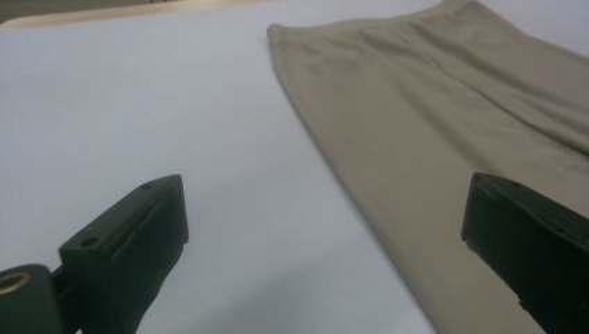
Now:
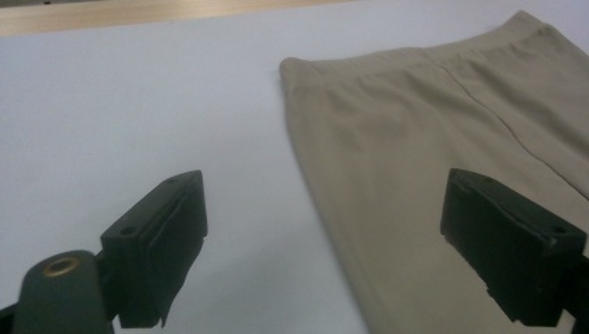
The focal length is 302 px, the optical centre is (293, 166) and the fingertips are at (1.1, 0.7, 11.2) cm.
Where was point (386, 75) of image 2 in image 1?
[346, 34]
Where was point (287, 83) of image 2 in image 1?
[272, 40]
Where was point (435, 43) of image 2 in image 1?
[385, 16]
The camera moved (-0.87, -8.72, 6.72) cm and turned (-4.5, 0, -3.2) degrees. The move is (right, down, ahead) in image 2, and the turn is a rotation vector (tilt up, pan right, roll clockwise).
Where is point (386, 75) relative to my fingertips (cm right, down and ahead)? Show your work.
Match in image 1: (346, 34)
Lens distortion: small
Corrected for the turn = (346, 34) rotated by (4.5, 0, 3.2) degrees = (356, 8)
Disparity in y = 8 - 75 = -67 px
Pixels from centre = 8 - 166 = -158 px
Depth = (focal length * move down - pixels from centre * move ahead) / disparity = (302 * (-8.72) - (-158) * 6.72) / (-67) = (-2633.44 - (-1061.76)) / (-67) = -1571.68 / (-67) = 23.5 cm
Right of the camera = (x - centre x) * depth / focal length = (386 - 293) * 23.5 / 302 = 7.2 cm
Down from the camera = (y - centre y) * depth / focal length = (75 - 166) * 23.5 / 302 = -7.1 cm
Offset = (right, down, depth) - fingertips = (7.2, -7.1, 23.5) - (1.1, 0.7, 11.2) = (6.1, -7.8, 12.3) cm
If I closed now, would that point be between the fingertips? no
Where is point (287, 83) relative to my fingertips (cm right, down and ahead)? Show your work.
Match in image 1: (272, 40)
Lens distortion: small
Corrected for the turn = (272, 40) rotated by (4.5, 0, 3.2) degrees = (279, 10)
Disparity in y = 10 - 83 = -73 px
Pixels from centre = 10 - 166 = -156 px
Depth = (focal length * move down - pixels from centre * move ahead) / disparity = (302 * (-8.72) - (-156) * 6.72) / (-73) = (-2633.44 - (-1048.32)) / (-73) = -1585.12 / (-73) = 21.7 cm
Right of the camera = (x - centre x) * depth / focal length = (287 - 293) * 21.7 / 302 = -0.4 cm
Down from the camera = (y - centre y) * depth / focal length = (83 - 166) * 21.7 / 302 = -6.0 cm
Offset = (right, down, depth) - fingertips = (-0.4, -6.0, 21.7) - (1.1, 0.7, 11.2) = (-1.5, -6.7, 10.5) cm
If I closed now, would that point be between the fingertips? no
